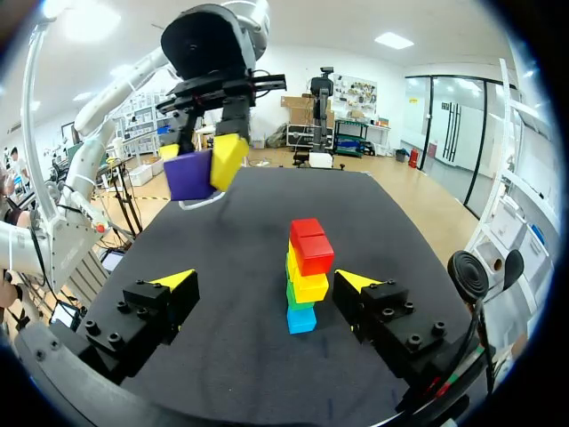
Q: Need the farther of point 233,302 and point 146,140 from the camera.
A: point 146,140
Q: Along the viewing direction, how far away is the purple cube at 187,177? Answer in cm. Number only.
A: 11.1
Q: Which is the closer of the two, point 173,150 or point 391,343?
A: point 391,343
